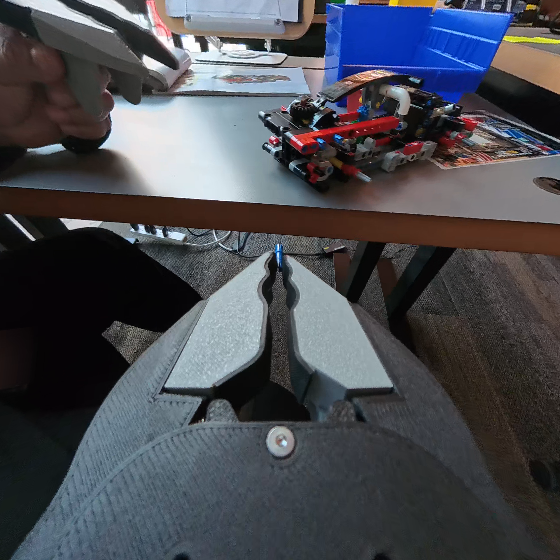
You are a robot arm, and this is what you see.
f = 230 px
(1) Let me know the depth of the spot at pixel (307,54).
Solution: ~1.487 m
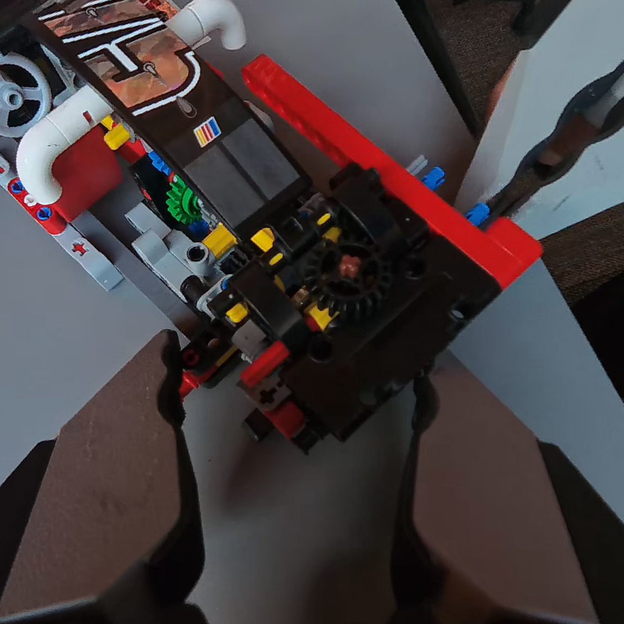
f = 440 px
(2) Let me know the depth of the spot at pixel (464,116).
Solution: ~0.992 m
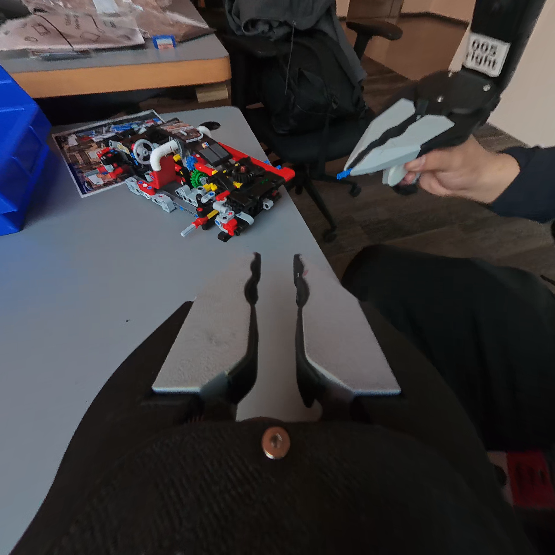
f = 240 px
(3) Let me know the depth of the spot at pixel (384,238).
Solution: ~1.201 m
